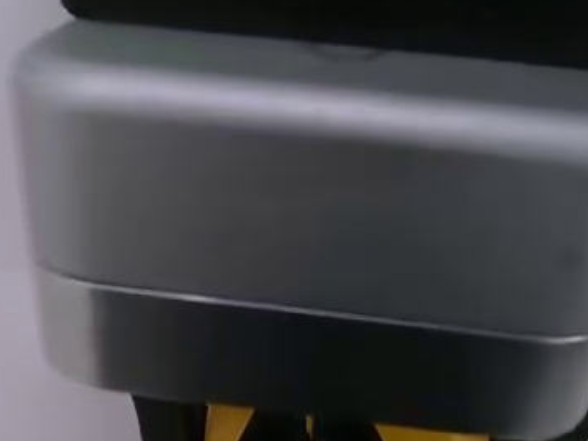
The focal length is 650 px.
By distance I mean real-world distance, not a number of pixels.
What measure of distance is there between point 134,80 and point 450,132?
24mm

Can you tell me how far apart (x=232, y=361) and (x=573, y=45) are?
1.63 inches

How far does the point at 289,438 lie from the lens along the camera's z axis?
0.073 metres

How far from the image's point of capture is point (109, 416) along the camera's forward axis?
15.7 centimetres

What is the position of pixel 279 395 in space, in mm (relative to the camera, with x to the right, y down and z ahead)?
(-1, 16, 62)

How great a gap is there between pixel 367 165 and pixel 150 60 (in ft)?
0.061

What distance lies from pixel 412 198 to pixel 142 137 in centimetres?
2.1

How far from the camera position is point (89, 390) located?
0.525 ft

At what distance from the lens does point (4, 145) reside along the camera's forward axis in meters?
0.183

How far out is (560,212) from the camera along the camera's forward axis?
0.161ft

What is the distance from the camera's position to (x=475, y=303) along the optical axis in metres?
0.054

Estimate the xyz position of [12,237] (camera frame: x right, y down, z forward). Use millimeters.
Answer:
(-75, 4, 173)

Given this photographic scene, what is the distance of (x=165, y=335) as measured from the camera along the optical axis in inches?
2.32

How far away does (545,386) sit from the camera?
0.190 feet

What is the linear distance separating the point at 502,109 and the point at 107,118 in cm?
3.0

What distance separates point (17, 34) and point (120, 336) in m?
0.168

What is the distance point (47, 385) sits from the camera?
160mm

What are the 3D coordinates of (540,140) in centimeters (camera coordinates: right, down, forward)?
(1.8, -0.6, 4.8)
